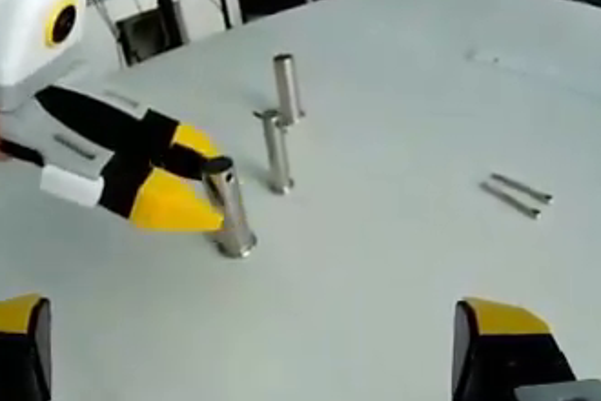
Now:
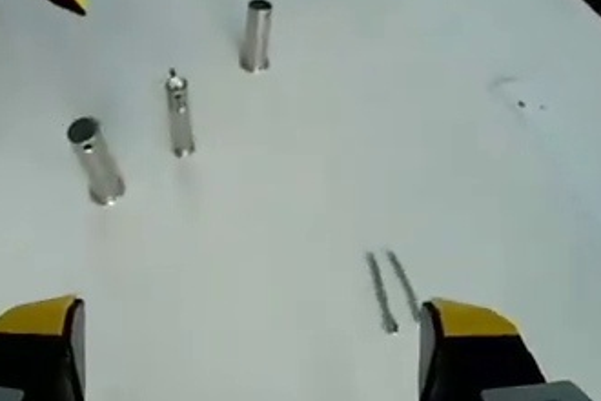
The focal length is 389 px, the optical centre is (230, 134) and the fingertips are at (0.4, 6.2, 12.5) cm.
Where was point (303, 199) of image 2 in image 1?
[404, 176]
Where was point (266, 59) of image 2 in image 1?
[301, 109]
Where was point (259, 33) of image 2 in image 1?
[290, 87]
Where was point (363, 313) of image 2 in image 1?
[507, 216]
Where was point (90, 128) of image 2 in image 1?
[226, 163]
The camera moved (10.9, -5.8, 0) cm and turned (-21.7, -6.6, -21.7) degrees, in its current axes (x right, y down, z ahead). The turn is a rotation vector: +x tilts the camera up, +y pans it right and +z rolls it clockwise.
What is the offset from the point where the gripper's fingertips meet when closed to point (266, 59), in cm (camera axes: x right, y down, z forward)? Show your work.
Match in image 1: (301, 109)
Lens distortion: small
With the camera's turn undone = (301, 109) rotated by (21.7, 6.6, 21.7) degrees = (391, -8)
Parallax in x = 391 - 266 = 125 px
Pixels from centre = 391 - 230 = 161 px
Depth = (focal length * move right - pixels from centre * move ahead) / parallax = (389 * 10.9 - 161 * 0) / 125 = (4240.1 - 0) / 125 = 4240.1 / 125 = 33.9 cm
Right of the camera ≈ 3.2 cm
Down from the camera ≈ -6.7 cm
From the fingertips = (right, down, depth) - fingertips = (3.2, -6.7, 33.9) - (0.4, 6.2, 12.5) = (2.8, -12.9, 21.4) cm
Is that point where the fingertips would close? no
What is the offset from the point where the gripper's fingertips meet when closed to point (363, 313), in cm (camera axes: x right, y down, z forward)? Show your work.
Match in image 1: (507, 216)
Lens distortion: too large to triangulate
Depth by eye ≈ 20.3 cm
Right of the camera ≈ 7.9 cm
Down from the camera ≈ 10.6 cm
From the fingertips = (right, down, depth) - fingertips = (7.9, 10.6, 20.3) - (0.4, 6.2, 12.5) = (7.5, 4.4, 7.8) cm
Is that point where the fingertips would close? no
